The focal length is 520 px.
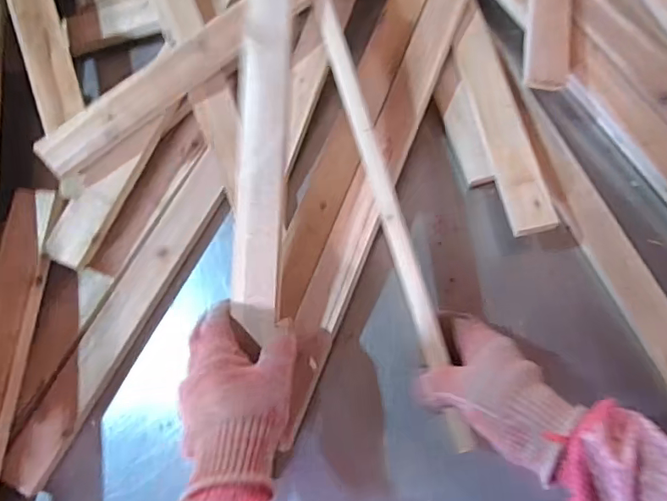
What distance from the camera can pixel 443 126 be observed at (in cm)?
54.1

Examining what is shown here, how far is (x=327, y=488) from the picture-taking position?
0.49 meters

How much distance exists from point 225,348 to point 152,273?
0.15 m

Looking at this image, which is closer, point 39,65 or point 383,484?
point 383,484

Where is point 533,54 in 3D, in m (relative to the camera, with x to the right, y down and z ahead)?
(0.199, -0.195, 0.479)

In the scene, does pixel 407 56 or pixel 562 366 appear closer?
pixel 562 366

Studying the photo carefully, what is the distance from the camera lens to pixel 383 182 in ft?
1.44

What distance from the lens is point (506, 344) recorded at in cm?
42.2

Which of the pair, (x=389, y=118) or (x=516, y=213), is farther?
(x=389, y=118)

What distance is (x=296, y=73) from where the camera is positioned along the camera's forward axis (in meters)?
0.54

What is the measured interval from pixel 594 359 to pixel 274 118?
0.37m

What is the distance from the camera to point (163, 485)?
0.51m

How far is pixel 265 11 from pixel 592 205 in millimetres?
360

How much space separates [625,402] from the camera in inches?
18.38

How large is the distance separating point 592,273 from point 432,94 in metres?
0.25

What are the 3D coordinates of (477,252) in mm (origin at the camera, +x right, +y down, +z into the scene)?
(149, 1, 519)

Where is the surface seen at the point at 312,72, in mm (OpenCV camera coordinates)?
(-21, -193, 546)

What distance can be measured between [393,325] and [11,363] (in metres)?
0.35

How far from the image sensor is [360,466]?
49.1 cm

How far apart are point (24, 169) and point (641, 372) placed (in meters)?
0.67

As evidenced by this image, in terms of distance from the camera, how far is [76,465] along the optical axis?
513 mm
